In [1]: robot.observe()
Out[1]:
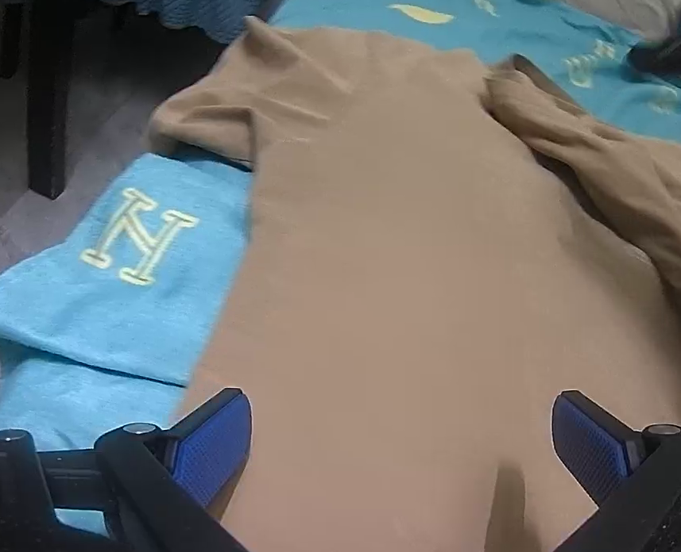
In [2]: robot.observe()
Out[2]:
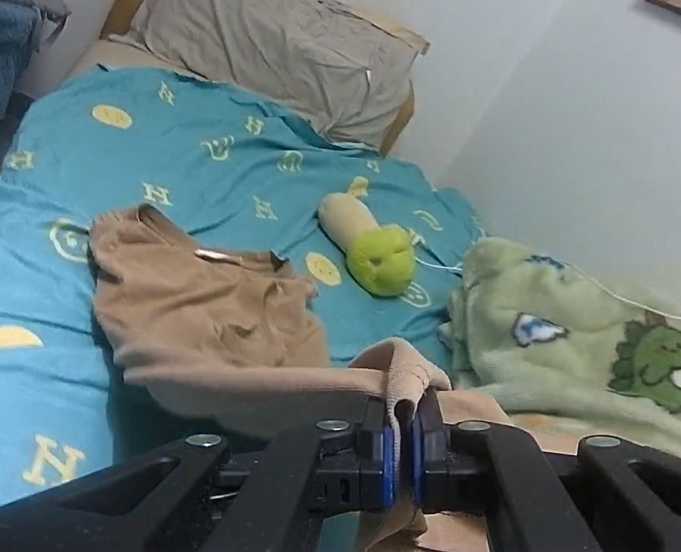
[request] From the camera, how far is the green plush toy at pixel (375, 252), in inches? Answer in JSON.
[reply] {"answer_in": 37.8}
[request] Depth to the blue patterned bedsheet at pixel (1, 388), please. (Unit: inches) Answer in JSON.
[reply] {"answer_in": 17.4}
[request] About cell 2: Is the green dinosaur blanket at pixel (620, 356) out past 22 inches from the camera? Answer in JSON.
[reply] {"answer": true}
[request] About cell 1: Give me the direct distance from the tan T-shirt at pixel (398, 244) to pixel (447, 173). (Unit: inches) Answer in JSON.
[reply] {"answer_in": 2.9}
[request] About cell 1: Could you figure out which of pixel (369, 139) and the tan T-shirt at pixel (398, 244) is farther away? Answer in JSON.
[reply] {"answer": "pixel (369, 139)"}
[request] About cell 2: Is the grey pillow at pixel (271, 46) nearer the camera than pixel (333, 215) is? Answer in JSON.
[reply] {"answer": false}
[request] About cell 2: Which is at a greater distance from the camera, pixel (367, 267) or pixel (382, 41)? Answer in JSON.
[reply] {"answer": "pixel (382, 41)"}
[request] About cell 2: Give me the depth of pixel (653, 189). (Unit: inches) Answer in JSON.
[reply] {"answer_in": 46.3}
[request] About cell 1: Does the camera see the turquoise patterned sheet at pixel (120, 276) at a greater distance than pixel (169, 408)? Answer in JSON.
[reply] {"answer": true}
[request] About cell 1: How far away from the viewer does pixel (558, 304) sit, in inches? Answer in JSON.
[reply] {"answer_in": 10.5}
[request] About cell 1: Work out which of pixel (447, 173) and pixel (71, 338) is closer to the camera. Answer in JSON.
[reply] {"answer": "pixel (71, 338)"}
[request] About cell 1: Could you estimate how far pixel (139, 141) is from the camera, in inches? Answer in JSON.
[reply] {"answer_in": 39.4}
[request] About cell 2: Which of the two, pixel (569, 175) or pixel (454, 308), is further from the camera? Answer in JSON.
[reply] {"answer": "pixel (569, 175)"}
